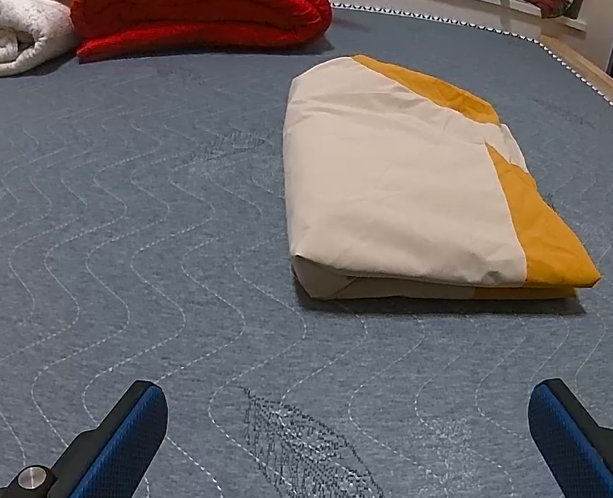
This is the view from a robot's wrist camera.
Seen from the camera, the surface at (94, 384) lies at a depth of 0.288 metres.
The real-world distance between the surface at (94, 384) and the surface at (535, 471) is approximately 0.329 metres.
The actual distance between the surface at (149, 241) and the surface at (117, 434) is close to 0.338 metres.
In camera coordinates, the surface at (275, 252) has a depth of 0.405 metres.
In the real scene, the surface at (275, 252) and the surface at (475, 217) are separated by 0.189 metres, point to point.
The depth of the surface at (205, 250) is 0.401 metres.
